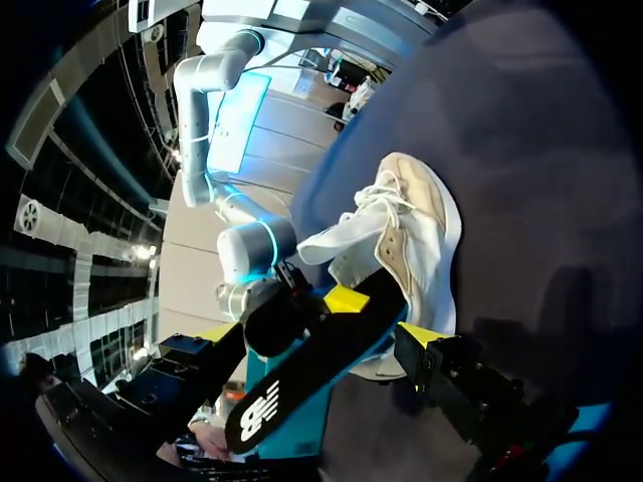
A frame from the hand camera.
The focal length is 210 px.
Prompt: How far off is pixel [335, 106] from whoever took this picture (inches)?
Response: That's 93.0 in.

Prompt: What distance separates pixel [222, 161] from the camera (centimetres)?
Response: It's roughly 176.8 cm from the lens.

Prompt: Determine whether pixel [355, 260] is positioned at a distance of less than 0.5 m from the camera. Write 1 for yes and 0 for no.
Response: 1

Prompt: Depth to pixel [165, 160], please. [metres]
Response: I'd say 4.841 m.

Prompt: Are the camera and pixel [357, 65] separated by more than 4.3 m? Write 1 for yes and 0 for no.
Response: 0

